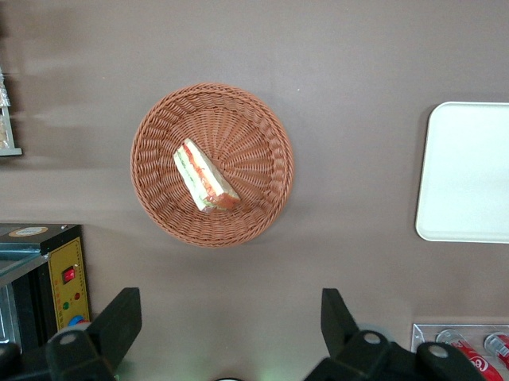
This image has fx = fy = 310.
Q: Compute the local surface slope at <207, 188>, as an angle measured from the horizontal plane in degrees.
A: 41
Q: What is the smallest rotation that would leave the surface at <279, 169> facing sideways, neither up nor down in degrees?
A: 38
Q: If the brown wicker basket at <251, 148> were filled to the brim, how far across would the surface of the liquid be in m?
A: 0.276
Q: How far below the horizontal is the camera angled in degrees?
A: 80
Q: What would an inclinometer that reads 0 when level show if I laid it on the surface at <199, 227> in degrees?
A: 52
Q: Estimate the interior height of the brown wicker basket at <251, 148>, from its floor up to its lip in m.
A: 0.042
